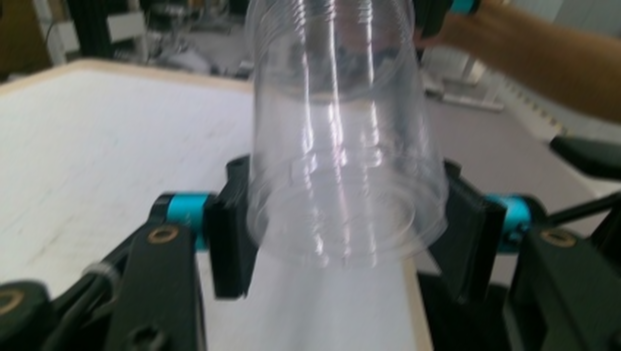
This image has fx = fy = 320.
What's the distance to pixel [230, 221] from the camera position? Pixel [230, 221] appears at a camera distance of 81 mm.
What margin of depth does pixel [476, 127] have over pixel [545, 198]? Along the optical axis, pixel [476, 127] lies beyond pixel [545, 198] by 655 mm.
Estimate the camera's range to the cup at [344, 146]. Judging by eye, the cup at [344, 146] is 81 mm from the camera.
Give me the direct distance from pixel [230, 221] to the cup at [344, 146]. A string stretched from pixel [230, 221] to the cup at [344, 146] would measure 35 mm.
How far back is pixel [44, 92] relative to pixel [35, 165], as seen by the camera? The difference in camera distance, pixel [44, 92] minus pixel [35, 165], is 134 mm.
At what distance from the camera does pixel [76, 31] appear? Pixel [76, 31] sits 1119 mm from the camera.
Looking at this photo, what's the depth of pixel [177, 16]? Pixel [177, 16] has a depth from the camera of 2529 mm.
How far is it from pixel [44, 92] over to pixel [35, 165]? From pixel [44, 92] to pixel [35, 165] it is 200 mm.
